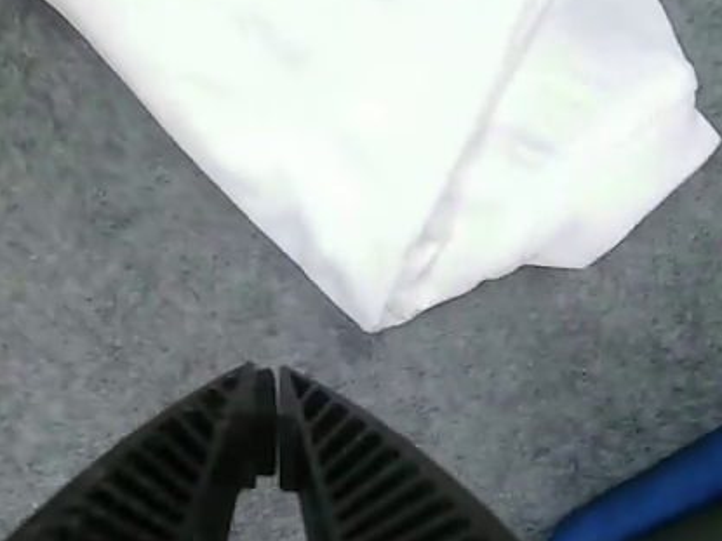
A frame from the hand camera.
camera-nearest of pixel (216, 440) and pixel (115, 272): pixel (216, 440)
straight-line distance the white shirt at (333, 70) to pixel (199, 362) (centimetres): 9.7
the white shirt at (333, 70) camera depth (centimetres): 21.8
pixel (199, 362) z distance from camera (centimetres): 24.4
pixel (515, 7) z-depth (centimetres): 21.6
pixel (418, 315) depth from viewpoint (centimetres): 24.6
